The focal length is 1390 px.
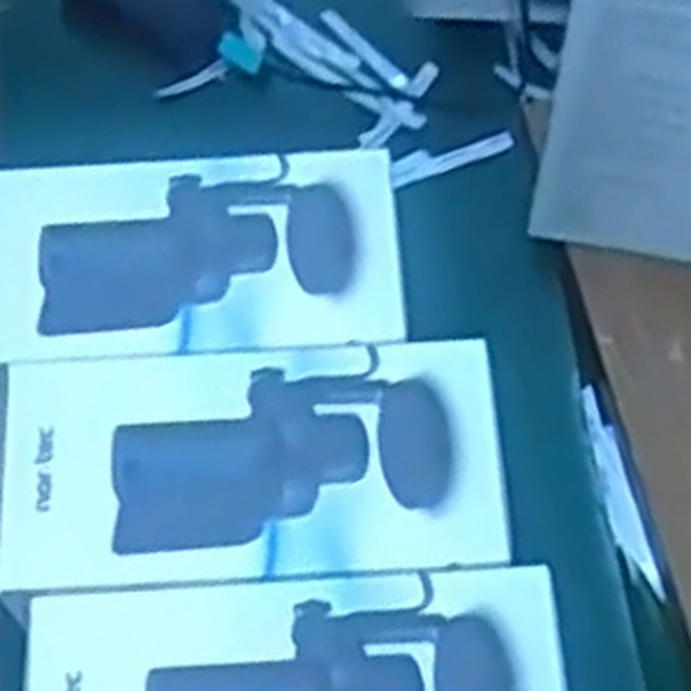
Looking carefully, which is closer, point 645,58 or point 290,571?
point 290,571

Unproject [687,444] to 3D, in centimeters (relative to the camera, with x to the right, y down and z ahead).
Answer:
(19.0, 5.5, 76.9)

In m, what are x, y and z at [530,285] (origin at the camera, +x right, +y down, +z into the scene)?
(0.114, -0.037, 0.855)

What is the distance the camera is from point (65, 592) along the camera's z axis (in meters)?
0.612

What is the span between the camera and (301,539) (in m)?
0.621

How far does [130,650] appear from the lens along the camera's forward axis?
1.963 feet

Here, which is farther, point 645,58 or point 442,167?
point 442,167

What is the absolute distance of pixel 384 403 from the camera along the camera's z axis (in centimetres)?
65.4

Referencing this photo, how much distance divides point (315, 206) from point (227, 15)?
275 millimetres

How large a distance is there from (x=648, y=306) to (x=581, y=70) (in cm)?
16.4

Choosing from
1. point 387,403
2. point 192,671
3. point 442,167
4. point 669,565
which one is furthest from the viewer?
point 442,167

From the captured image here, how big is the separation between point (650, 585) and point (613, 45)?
0.958 ft

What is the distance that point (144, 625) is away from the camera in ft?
1.981

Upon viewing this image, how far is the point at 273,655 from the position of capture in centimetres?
59.7

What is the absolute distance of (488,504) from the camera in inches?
24.69

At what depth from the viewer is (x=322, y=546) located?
620mm

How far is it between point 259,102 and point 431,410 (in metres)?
0.342

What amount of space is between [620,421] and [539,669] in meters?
0.224

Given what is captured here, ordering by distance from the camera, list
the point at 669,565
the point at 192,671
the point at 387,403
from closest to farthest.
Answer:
the point at 192,671 → the point at 387,403 → the point at 669,565

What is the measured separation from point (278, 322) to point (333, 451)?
0.239 feet

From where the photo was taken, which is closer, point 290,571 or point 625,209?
point 290,571

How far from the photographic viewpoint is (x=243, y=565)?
61.5cm

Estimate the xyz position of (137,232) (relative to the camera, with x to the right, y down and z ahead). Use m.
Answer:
(-0.105, -0.057, 0.700)
